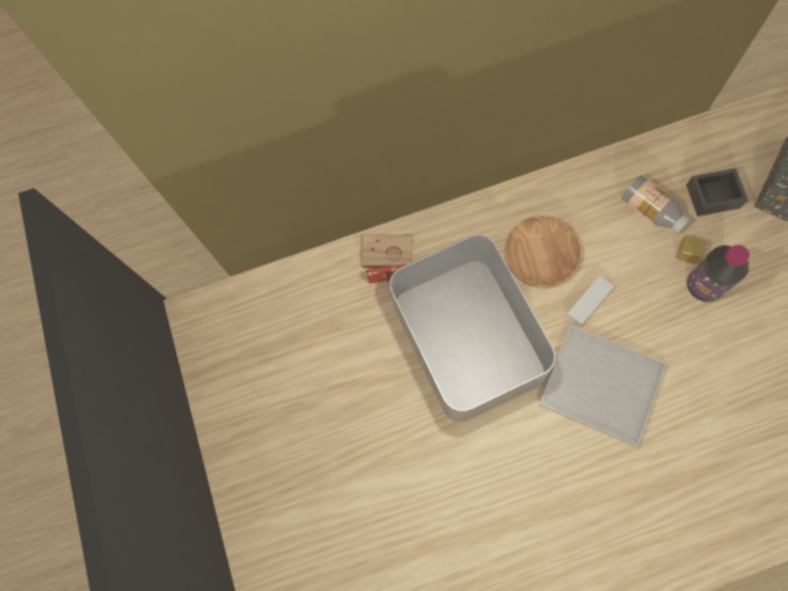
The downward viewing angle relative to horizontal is 71 degrees.
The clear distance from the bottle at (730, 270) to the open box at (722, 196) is 4 inches.
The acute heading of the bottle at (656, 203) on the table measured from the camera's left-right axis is 44 degrees.
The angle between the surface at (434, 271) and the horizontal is 89 degrees.
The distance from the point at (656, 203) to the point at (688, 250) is 4 inches.
